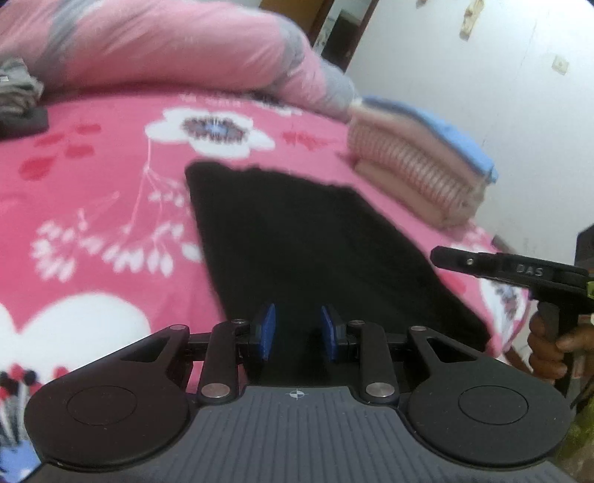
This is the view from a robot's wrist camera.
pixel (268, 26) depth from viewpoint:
0.59 m.
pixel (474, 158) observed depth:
0.37 m.
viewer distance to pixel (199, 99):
0.57 m.
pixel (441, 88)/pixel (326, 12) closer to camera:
Pixel (441, 88).
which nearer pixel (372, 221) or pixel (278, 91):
Pixel (372, 221).
